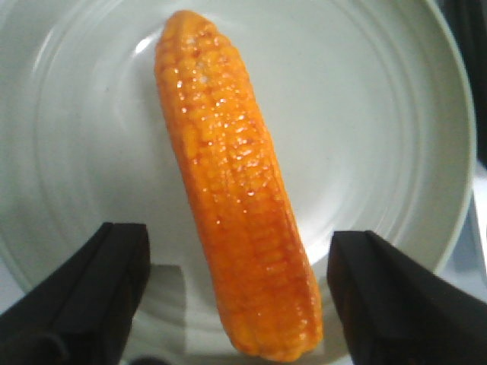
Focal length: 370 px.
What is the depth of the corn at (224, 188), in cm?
13.2
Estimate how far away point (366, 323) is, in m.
0.080
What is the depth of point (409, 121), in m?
0.176
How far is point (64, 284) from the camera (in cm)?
8.1
